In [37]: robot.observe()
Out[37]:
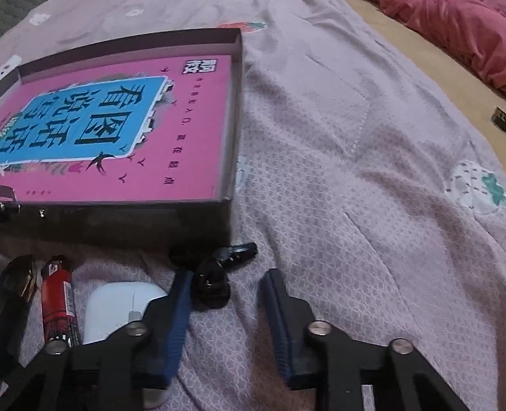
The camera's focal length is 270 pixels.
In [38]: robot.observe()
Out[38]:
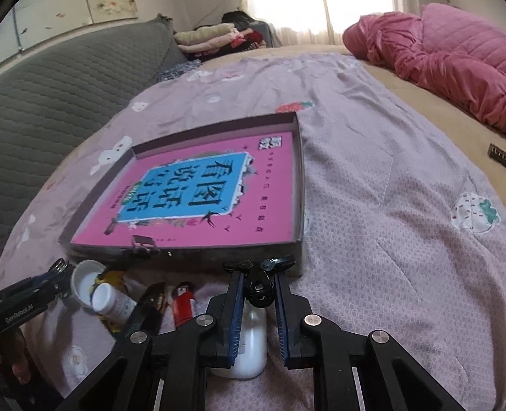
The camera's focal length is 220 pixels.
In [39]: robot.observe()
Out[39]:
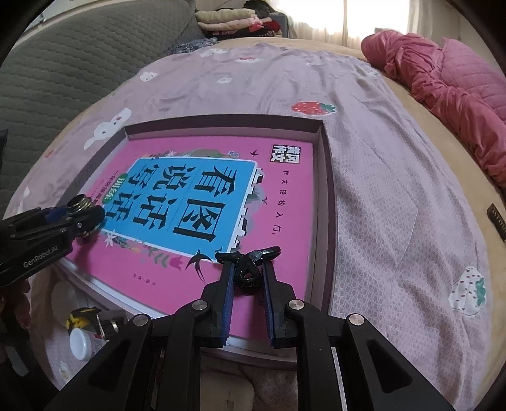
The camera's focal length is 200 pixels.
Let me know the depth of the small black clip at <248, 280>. 11.1 cm
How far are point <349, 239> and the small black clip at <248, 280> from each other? 8.8 cm
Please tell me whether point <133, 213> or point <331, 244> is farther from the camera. Point <133, 213>
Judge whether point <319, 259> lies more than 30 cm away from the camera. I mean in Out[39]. No
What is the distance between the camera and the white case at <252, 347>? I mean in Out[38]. 11.5 cm
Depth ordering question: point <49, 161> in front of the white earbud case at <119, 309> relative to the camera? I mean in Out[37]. No
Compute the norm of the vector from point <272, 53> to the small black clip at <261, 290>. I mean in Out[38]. 140.3 cm
